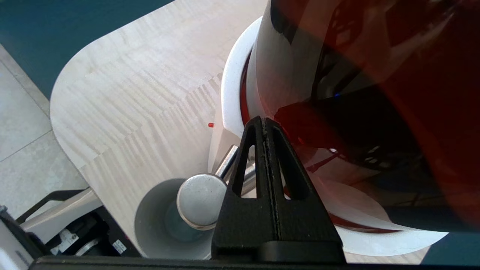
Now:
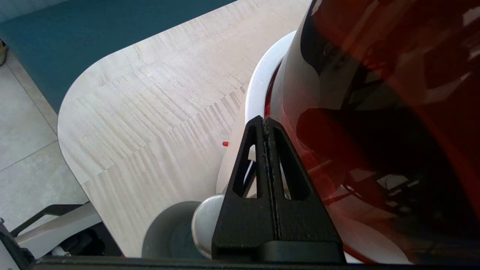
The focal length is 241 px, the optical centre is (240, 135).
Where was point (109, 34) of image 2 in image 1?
[96, 17]
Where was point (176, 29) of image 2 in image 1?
[160, 10]
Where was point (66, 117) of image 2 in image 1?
[58, 105]
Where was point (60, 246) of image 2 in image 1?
[67, 228]
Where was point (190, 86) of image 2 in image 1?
[178, 69]
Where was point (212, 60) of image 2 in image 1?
[199, 41]
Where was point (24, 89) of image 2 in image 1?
[16, 78]
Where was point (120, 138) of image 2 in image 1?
[113, 124]
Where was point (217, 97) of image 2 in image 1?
[205, 79]
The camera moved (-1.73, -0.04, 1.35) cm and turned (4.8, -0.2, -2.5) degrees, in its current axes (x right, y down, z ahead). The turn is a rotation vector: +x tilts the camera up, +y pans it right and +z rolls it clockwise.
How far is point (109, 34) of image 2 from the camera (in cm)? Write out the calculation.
Same point in image 1: (96, 17)
Lens distortion: small
Corrected for the turn = (96, 17) rotated by (-4.8, 0.2, 2.5) degrees = (107, 35)
Shift in x = 107 − 109 = -2 px, too small to triangulate
Estimated depth ≈ 82.7 cm
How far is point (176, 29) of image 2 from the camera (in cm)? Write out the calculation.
Same point in image 1: (160, 10)
Lens distortion: small
Corrected for the turn = (160, 10) rotated by (-4.8, 0.2, 2.5) degrees = (169, 32)
Shift in x = 169 − 176 = -7 px, too small to triangulate
Estimated depth ≈ 47.9 cm
